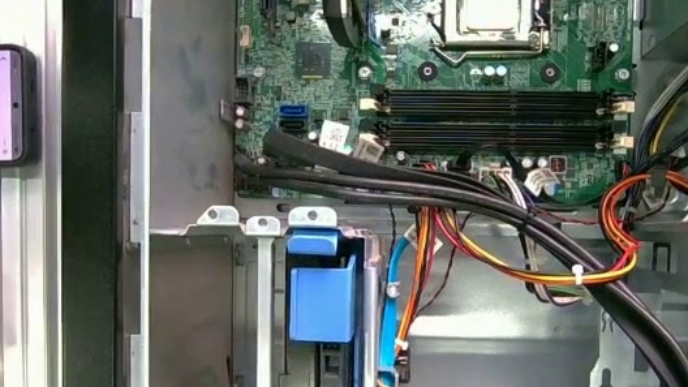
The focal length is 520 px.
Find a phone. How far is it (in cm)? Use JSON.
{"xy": [3, 123], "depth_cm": 33.6}
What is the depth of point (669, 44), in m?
0.299
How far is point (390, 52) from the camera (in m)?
0.318
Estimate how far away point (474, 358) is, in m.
0.338
